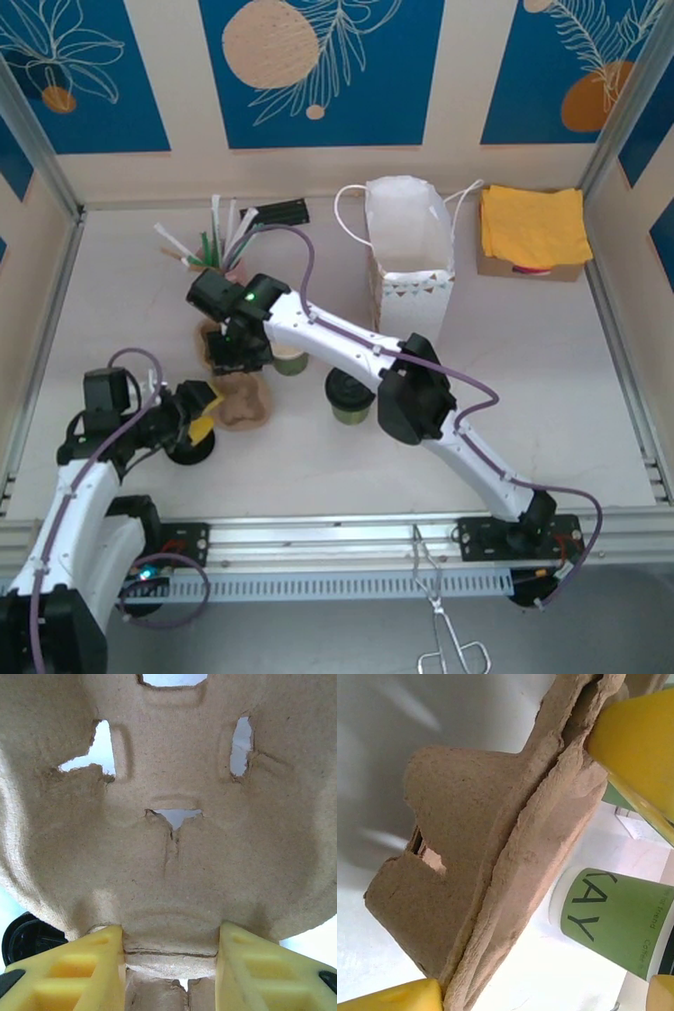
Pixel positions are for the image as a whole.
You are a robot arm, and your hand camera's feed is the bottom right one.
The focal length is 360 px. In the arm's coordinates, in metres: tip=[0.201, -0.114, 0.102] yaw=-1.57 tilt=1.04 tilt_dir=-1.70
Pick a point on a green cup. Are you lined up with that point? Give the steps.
Green cup: at (629, 921)
Where the gripper would land if lowered straight down: (340, 893)
Gap right in the image ~ 0.154 m
Gap up in the image ~ -0.101 m
Image right, in the arm's axes = (cos(yaw), sin(yaw)) = (cos(-1.57), sin(-1.57)) = (0.001, -1.000)
Image up, in the arm's axes = (-sin(yaw), cos(yaw)) = (1.000, 0.001)
Move = gap right * image right + gap up * image up = 0.154 * (0.001, -1.000) + (-0.101) * (1.000, 0.001) = (-0.101, -0.154) m
Target = tip + move = (0.201, -0.114) + (-0.101, -0.154) = (0.100, -0.268) m
Distance to move = sqrt((-0.101)**2 + (-0.154)**2) = 0.184 m
Lined up (within 0.02 m)? 0.184 >= 0.02, so no
